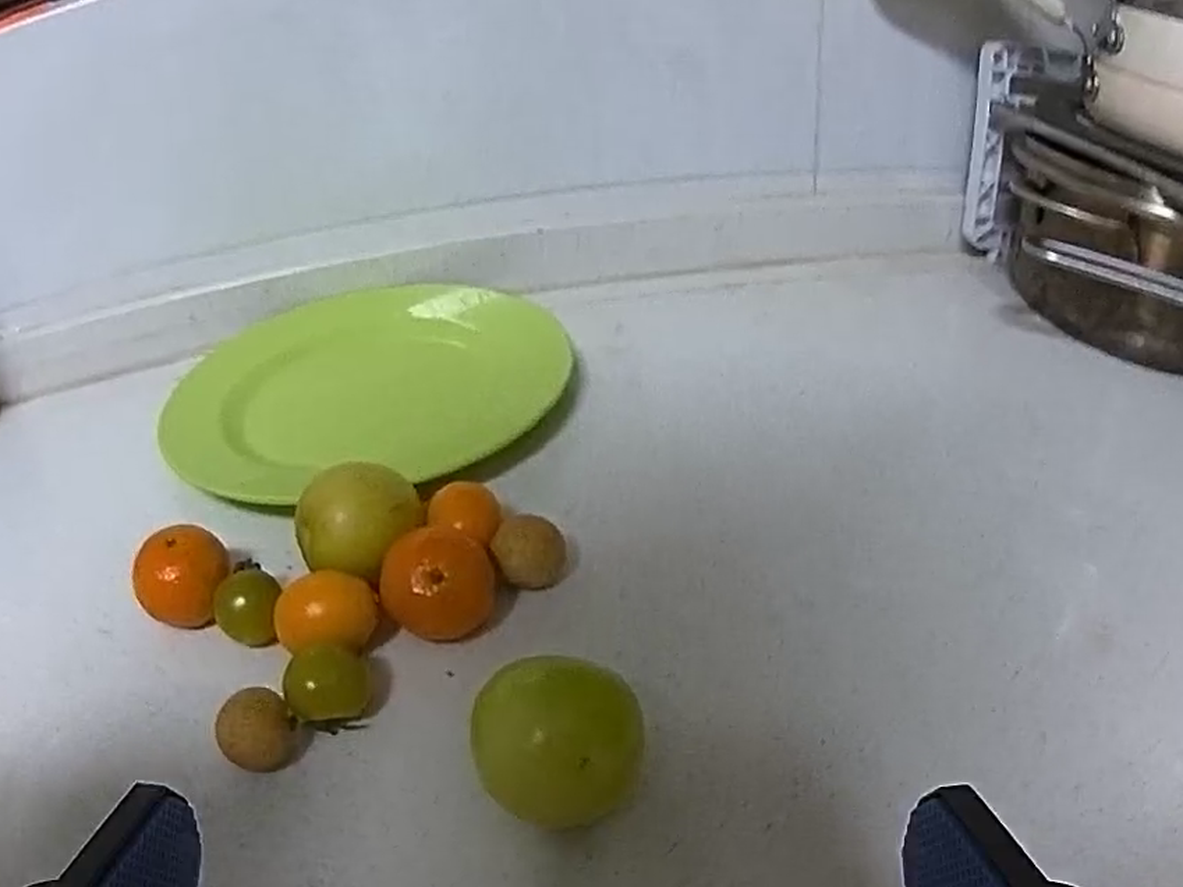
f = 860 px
[request] Does the larger green fruit at (558, 735) measure less than 70 mm in width?
[reply] Yes
[request] From the camera's point of view, does the light green plate at (418, 385) need to move closer or farther to get to the larger green fruit at (558, 735)?
[reply] closer
[request] To get the light green plate at (418, 385) to the larger green fruit at (558, 735), which way does it have to go in the frame: down or up?
[reply] down
